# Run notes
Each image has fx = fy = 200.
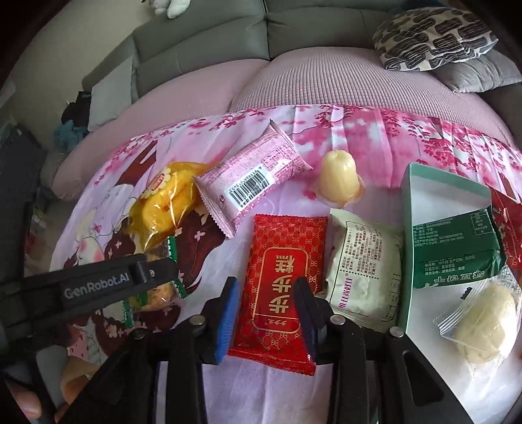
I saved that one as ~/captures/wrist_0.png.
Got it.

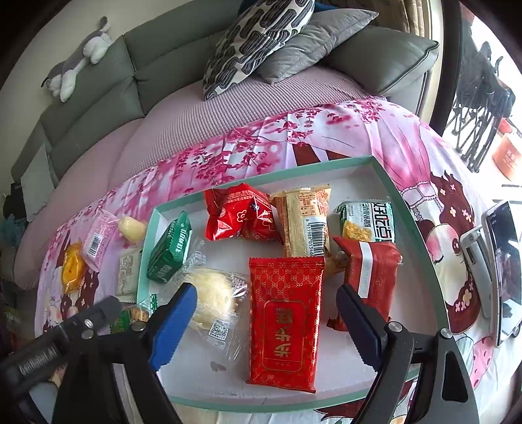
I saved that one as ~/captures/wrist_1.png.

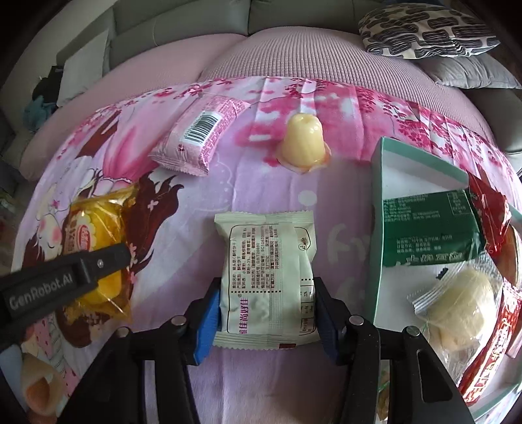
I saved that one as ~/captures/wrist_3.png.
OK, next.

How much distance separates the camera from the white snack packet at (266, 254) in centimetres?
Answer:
approximately 10.9cm
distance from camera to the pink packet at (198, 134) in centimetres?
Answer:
approximately 14.3cm
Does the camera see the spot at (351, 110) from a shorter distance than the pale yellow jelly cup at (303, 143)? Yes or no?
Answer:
no
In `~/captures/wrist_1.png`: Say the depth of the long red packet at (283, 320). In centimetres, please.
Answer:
approximately 14.2cm
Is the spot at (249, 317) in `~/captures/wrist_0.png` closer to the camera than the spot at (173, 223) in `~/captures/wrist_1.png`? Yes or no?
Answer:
yes
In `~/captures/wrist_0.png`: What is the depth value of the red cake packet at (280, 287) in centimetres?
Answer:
approximately 13.3cm
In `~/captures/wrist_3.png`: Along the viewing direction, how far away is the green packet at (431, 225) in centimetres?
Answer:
approximately 8.9cm
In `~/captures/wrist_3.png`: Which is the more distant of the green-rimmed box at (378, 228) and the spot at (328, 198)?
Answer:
the spot at (328, 198)
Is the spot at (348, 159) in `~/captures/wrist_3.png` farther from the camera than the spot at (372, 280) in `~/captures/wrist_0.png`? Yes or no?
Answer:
yes
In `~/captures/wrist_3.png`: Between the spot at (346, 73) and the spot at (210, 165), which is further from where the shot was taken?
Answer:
the spot at (346, 73)
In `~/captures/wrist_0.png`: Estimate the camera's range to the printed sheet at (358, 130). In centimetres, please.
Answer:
approximately 20.3cm
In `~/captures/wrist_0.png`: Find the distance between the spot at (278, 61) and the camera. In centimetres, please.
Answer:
approximately 46.0cm
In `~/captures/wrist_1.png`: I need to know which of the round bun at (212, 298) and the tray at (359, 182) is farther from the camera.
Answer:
the tray
